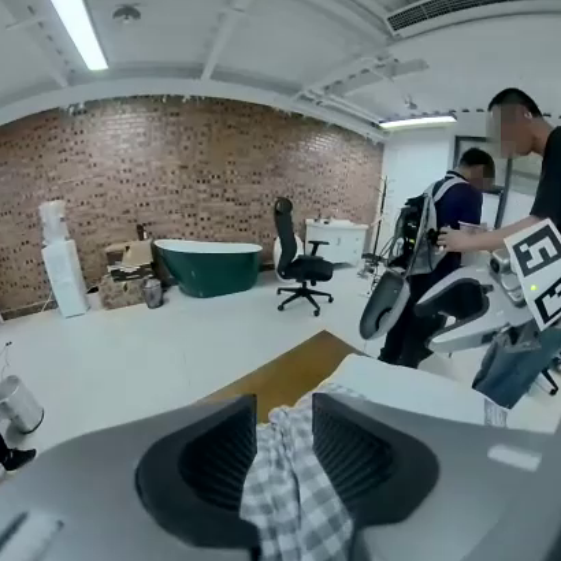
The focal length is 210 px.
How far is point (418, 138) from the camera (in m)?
3.021
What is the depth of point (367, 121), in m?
3.171
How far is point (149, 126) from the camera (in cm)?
181.3
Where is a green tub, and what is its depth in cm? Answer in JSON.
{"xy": [204, 271], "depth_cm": 224.0}
